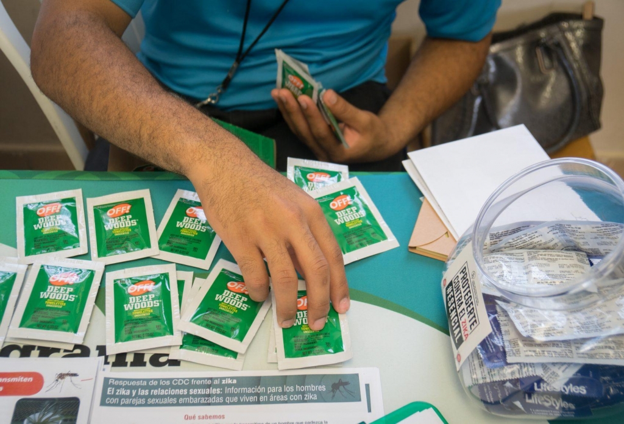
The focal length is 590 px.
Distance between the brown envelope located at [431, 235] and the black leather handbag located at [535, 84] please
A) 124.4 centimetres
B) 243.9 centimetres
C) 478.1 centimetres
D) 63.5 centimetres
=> D
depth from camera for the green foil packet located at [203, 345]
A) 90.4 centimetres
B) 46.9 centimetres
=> B
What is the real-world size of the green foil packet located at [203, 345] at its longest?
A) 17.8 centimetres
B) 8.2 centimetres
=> B
